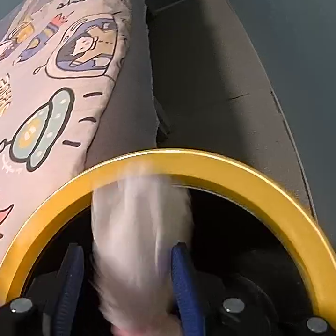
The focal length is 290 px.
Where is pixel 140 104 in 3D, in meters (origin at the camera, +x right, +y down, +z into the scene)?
(-0.053, -0.125, 0.550)

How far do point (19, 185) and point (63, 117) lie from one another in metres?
0.128

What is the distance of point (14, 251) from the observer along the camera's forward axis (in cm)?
22.1

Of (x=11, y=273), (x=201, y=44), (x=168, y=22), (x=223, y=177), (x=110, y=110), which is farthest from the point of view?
(x=168, y=22)

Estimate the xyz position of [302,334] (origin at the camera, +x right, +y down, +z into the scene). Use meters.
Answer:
(0.042, 0.048, 0.069)

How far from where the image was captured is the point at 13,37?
33.71 inches

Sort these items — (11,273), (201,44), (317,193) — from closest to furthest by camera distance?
(11,273)
(317,193)
(201,44)

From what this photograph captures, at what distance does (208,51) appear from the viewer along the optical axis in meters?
1.119

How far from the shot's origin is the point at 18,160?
0.414 meters

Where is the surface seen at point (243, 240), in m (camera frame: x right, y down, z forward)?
(0.055, 0.052, 0.200)

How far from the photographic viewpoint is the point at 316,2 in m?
0.263

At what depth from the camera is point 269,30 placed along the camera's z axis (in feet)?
2.031

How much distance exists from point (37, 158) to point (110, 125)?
12.3 centimetres

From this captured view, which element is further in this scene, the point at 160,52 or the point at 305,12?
the point at 160,52

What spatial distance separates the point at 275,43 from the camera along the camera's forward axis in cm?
62.6

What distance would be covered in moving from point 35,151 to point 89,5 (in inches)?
18.99

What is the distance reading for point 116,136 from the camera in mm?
441

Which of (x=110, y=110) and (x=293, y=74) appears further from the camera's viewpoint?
(x=293, y=74)

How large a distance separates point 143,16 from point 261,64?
456 millimetres

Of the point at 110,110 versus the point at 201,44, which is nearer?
the point at 110,110

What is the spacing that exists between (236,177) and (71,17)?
27.26 inches

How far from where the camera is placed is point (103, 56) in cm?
52.0

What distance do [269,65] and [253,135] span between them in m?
0.233
